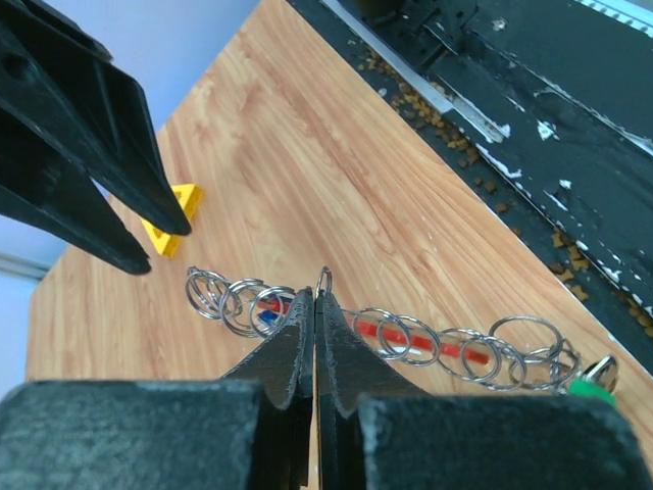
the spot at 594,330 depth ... 24 centimetres
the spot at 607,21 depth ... 29 centimetres
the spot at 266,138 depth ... 51 centimetres
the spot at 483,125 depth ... 33 centimetres
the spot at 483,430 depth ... 3 centimetres
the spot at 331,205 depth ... 40 centimetres
